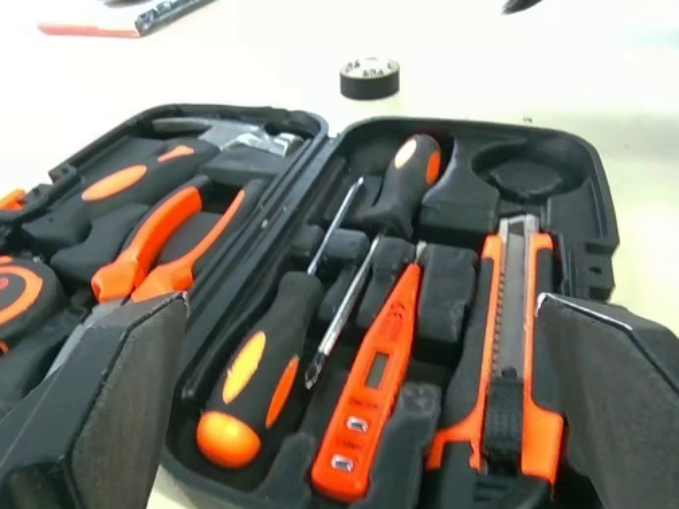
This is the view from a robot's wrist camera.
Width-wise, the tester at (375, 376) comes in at 1.8 cm.
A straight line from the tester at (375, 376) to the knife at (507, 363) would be 4.6 cm long.
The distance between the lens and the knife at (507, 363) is 18.4 cm.
